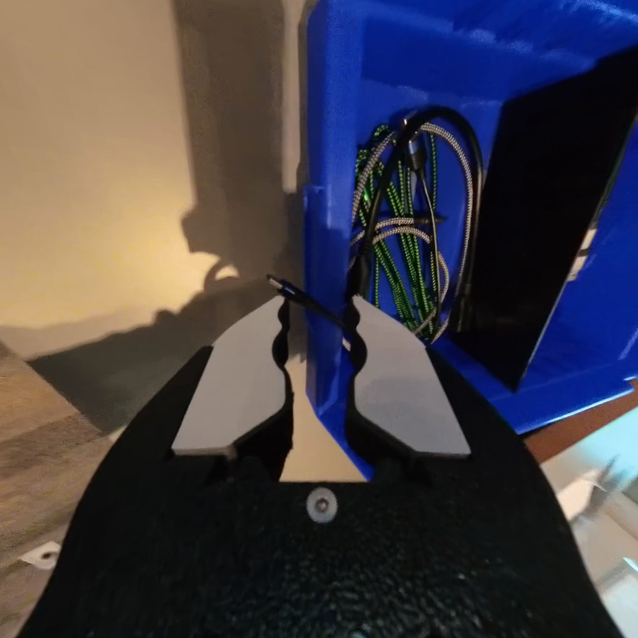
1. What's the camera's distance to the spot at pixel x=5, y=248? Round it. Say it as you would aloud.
thirteen centimetres
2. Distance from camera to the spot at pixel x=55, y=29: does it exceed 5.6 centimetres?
yes
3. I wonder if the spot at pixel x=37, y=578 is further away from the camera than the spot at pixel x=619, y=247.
yes
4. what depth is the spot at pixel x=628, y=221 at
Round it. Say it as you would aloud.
twenty-three centimetres
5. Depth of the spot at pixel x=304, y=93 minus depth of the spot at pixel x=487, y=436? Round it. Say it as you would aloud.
eight centimetres
